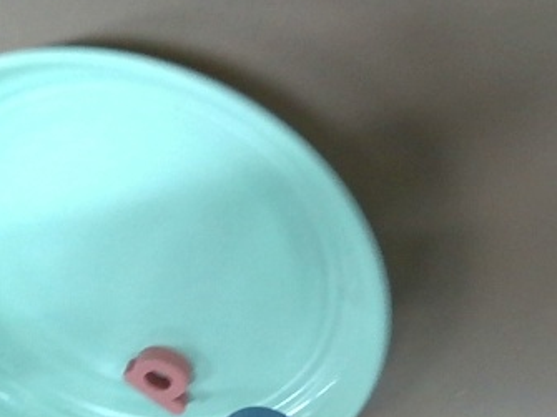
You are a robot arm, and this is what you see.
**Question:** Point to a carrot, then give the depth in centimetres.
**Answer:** I can't see the carrot here.

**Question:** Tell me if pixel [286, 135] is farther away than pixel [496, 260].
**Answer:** No.

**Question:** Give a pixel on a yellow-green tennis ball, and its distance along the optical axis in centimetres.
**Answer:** This photo doesn't show any yellow-green tennis ball.

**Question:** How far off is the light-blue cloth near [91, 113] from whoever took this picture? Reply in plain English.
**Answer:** I can't answer that: there isn't a light-blue cloth in the photo.

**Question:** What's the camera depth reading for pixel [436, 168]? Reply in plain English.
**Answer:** Measured from the camera, pixel [436, 168] is 22.3 cm away.

